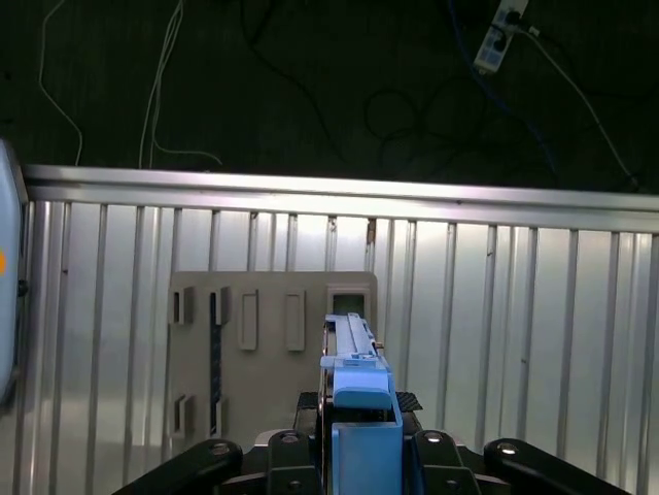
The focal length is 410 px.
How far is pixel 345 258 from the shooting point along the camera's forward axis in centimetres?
41.1

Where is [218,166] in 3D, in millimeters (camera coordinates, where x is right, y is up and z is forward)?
(-340, 272, 1274)

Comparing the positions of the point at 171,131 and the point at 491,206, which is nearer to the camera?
the point at 491,206

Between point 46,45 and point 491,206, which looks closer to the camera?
point 491,206

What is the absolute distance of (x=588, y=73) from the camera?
1199 millimetres

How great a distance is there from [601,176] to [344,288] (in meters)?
1.181

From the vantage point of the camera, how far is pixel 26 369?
1.406ft

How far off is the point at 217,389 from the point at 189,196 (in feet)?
0.643

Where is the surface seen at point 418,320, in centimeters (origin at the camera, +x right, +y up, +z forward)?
(9.1, -6.6, 40.8)

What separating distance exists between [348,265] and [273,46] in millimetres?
1089

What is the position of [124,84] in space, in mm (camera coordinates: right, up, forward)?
(-651, 541, 1292)

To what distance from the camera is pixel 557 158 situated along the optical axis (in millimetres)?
1208

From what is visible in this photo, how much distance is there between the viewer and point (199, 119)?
50.23 inches

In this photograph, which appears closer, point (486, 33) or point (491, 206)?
point (491, 206)

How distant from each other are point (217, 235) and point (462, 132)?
1.018 m

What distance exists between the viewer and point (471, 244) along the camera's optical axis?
0.405 meters

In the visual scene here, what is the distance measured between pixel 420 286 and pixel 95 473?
392 mm

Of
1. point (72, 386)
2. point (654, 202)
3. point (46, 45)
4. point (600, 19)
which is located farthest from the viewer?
point (46, 45)

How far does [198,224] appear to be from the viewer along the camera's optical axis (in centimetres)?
41.9

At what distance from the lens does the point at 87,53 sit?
1301 millimetres

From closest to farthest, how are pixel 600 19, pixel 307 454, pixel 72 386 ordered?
pixel 307 454, pixel 72 386, pixel 600 19

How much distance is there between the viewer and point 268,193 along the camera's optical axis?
1.359 feet

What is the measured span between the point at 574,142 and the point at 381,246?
109.5cm
